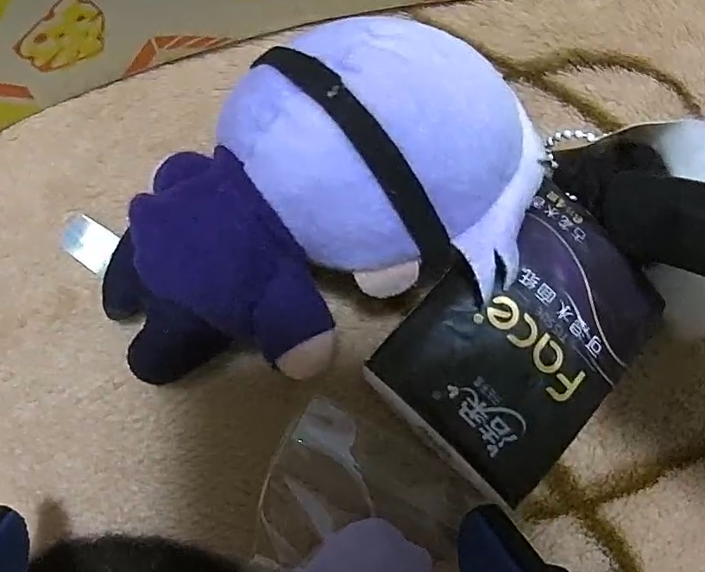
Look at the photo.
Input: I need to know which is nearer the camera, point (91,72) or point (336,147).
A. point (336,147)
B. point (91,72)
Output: A
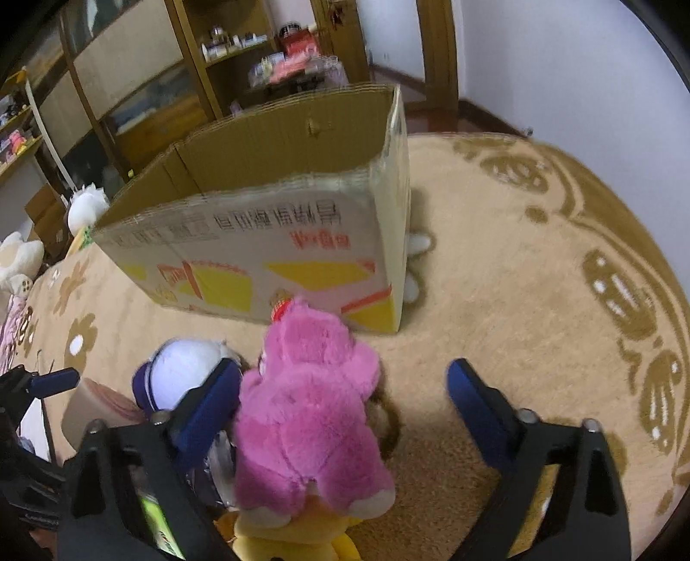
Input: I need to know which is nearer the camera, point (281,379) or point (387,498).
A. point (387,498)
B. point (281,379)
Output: A
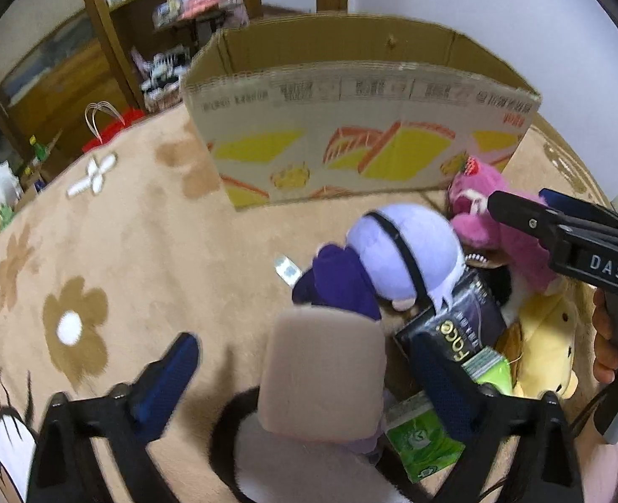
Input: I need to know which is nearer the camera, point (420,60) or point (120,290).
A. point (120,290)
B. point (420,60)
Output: A
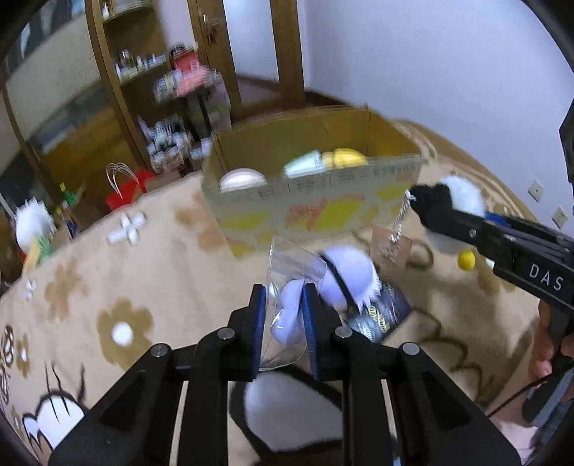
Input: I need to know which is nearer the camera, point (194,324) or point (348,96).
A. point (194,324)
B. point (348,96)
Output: A
